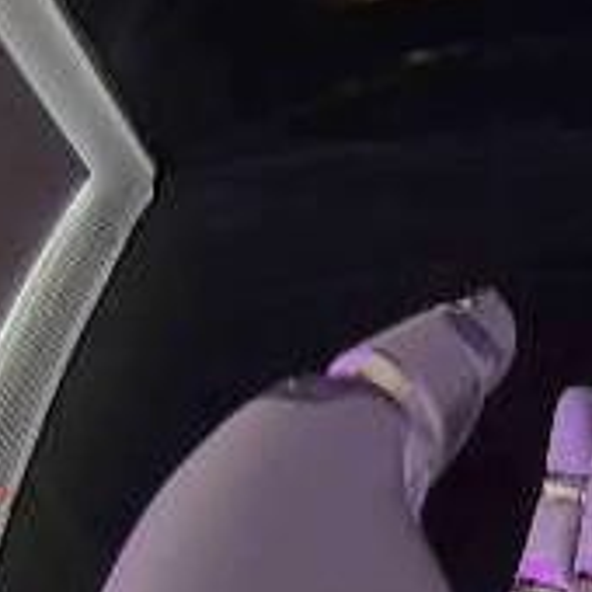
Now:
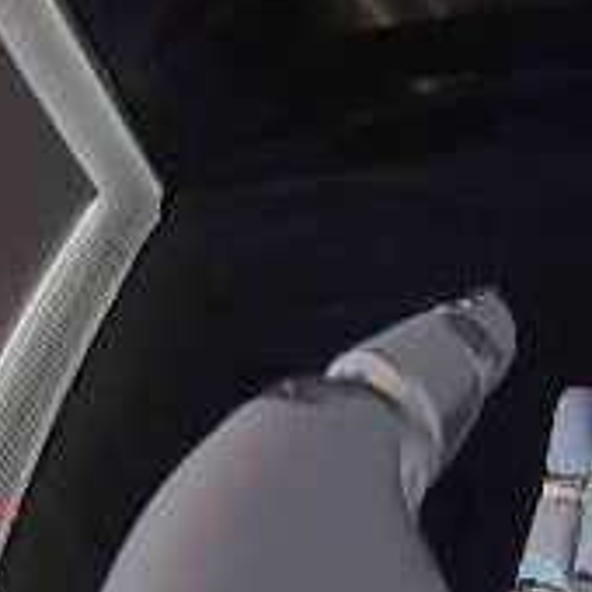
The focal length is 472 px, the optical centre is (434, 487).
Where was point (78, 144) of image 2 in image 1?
[68, 125]
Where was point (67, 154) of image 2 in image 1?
[58, 136]
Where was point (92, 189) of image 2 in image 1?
[83, 170]
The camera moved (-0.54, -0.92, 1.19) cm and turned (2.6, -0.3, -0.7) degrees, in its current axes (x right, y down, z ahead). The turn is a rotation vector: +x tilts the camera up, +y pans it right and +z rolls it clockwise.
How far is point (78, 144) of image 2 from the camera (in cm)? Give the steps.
In image 1: (68, 125)
Lens distortion: too large to triangulate
Depth by eye ≈ 126.5 cm
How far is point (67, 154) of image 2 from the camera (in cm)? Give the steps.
In image 1: (58, 136)
Lens distortion: too large to triangulate
Depth by eye ≈ 124.6 cm
